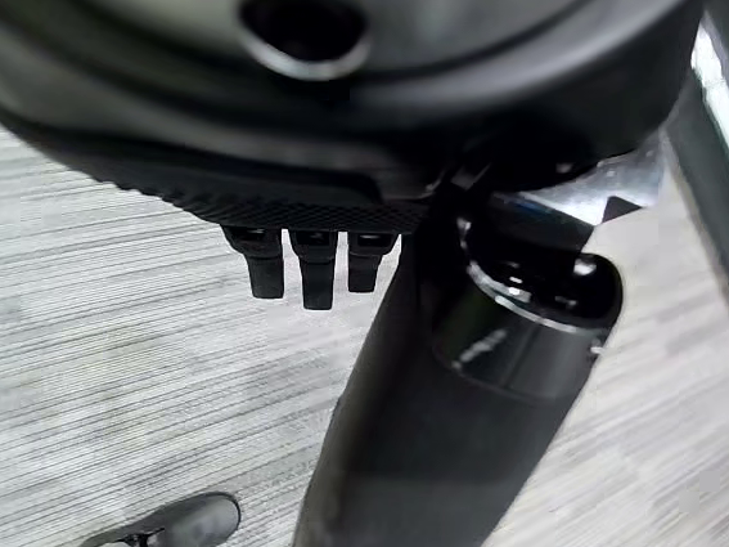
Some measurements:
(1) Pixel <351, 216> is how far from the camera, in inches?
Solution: 3.0 inches
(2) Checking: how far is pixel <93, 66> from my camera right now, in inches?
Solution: 1.9 inches
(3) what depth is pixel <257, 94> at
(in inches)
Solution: 2.0 inches
